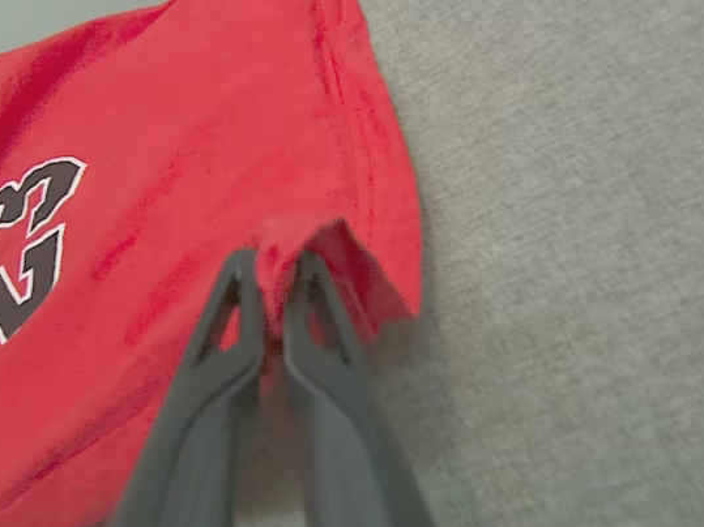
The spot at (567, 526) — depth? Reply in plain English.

Looks like 12.8 cm.

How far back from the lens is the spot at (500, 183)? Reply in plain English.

It's 17.2 cm away.

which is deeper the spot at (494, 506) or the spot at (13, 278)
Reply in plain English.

The spot at (13, 278).

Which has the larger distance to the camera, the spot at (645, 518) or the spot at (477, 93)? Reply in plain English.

The spot at (477, 93) lies farther out.

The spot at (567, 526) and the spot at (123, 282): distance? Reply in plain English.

~14.7 cm

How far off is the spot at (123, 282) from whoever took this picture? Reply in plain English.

The camera is 20.6 cm from the spot at (123, 282).

